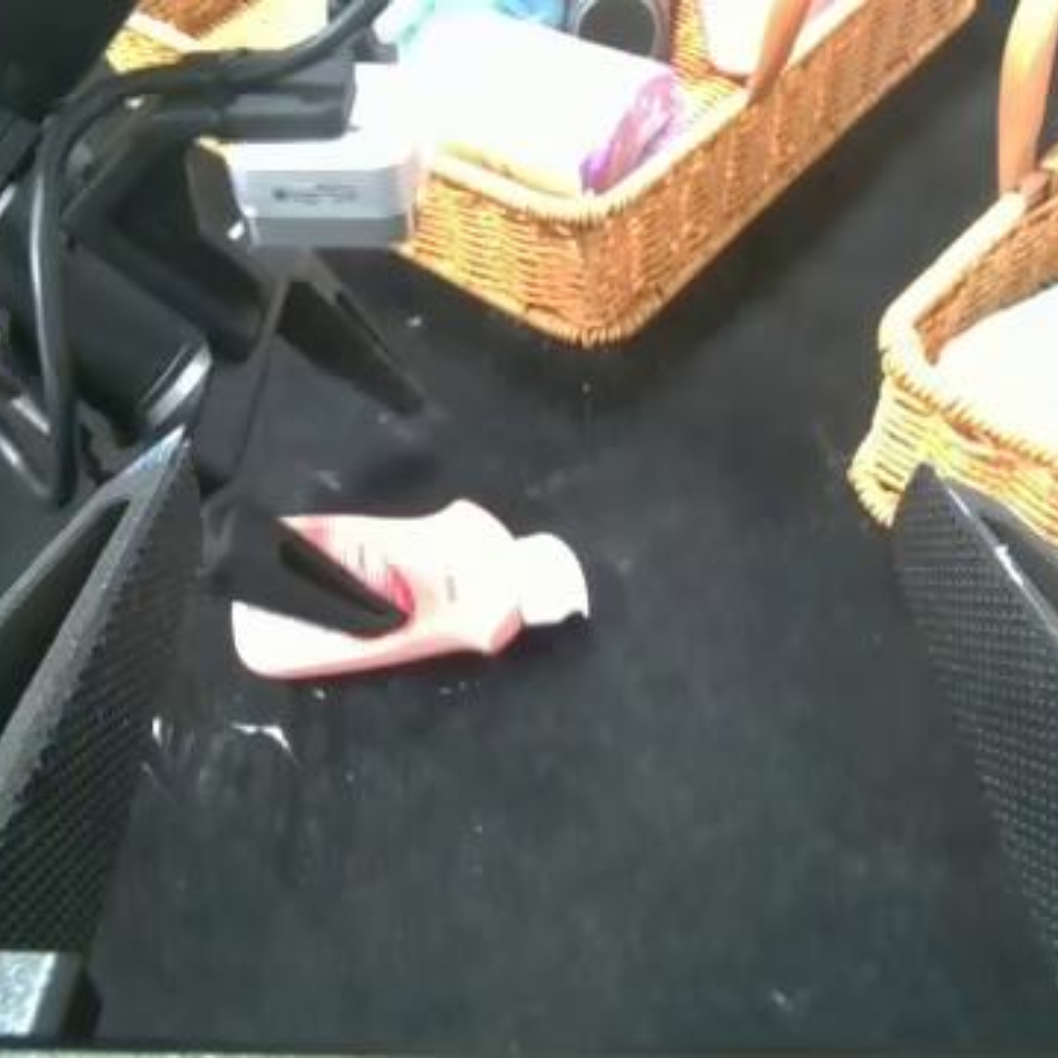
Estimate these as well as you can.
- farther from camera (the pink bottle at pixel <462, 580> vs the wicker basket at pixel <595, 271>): wicker basket
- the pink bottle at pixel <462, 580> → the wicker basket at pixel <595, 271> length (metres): 0.135
